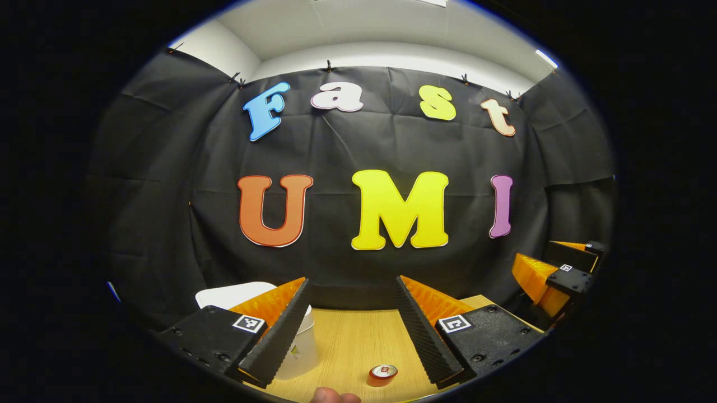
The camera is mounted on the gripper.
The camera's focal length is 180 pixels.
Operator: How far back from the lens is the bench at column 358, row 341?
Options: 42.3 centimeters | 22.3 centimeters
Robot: 42.3 centimeters
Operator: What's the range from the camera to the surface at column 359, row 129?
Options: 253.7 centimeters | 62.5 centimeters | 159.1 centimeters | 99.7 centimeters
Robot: 62.5 centimeters
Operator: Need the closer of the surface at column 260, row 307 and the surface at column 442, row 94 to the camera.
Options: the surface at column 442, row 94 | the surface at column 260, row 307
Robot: the surface at column 260, row 307
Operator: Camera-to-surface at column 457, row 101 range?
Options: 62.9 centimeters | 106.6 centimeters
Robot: 62.9 centimeters
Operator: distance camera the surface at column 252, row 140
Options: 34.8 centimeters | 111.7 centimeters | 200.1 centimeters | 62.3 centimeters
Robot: 62.3 centimeters
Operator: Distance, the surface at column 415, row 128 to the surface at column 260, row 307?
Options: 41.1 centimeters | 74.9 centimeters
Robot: 74.9 centimeters
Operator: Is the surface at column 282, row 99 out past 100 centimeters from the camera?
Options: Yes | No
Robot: No
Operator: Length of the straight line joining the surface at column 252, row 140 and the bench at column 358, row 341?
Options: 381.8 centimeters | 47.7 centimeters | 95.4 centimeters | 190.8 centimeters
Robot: 95.4 centimeters
